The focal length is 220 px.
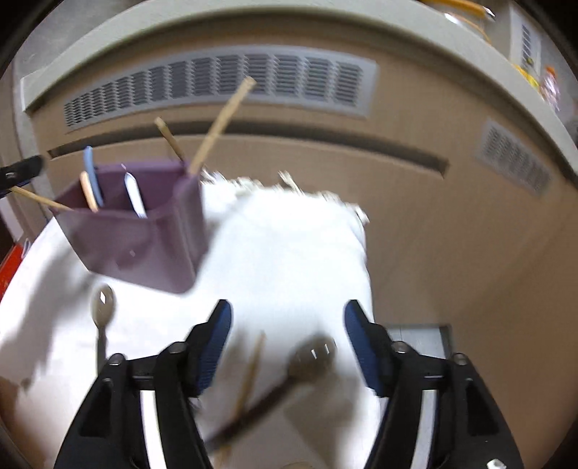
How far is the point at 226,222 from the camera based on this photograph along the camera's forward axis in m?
0.287

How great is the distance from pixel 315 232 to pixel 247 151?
15.1cm

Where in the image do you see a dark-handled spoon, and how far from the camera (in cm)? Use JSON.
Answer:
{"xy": [311, 357], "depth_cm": 17.3}

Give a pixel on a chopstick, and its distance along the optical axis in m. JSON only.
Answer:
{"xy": [249, 379], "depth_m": 0.160}

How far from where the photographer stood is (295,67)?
20.5cm

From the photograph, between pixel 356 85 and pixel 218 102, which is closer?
pixel 356 85

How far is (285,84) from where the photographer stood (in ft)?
0.730

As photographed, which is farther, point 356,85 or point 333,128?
point 333,128

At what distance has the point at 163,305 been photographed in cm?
19.7

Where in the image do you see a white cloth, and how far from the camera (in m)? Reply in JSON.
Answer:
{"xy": [289, 253], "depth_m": 0.260}

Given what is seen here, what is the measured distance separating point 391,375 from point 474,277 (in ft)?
1.906

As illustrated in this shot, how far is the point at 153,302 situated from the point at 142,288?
0.080 ft

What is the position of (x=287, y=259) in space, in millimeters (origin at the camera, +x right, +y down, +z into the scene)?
(0, 16, 254)

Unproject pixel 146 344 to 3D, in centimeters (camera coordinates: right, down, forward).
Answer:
(-13.5, 9.4, 16.4)

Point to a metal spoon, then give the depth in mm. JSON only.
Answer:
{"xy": [102, 307], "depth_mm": 171}

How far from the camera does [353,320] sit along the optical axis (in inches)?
4.09

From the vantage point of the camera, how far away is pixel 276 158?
0.300m

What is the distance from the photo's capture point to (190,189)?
17.2cm

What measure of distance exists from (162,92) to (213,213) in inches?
8.08

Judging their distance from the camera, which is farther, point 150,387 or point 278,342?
point 278,342

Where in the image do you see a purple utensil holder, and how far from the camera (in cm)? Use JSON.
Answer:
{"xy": [145, 231], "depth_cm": 14.3}

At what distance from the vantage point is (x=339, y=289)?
0.759 feet
